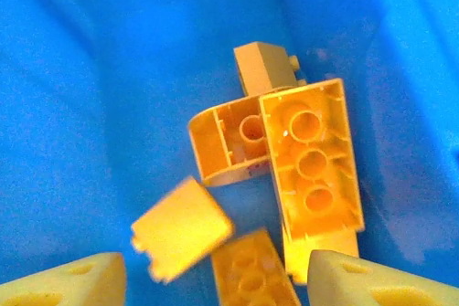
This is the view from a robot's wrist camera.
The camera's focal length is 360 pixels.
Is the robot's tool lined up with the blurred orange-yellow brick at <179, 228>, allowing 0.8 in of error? no
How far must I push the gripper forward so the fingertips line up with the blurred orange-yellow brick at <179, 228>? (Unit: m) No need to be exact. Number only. 0.06
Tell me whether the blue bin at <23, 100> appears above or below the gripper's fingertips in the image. above
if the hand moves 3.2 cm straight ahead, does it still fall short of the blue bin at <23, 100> yes
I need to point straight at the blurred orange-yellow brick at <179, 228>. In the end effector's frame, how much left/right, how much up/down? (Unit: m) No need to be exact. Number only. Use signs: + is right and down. [-0.02, 0.04]
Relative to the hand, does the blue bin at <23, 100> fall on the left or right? left
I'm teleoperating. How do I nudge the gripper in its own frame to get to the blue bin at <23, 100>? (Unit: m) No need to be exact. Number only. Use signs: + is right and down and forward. [-0.08, -0.02, 0.07]
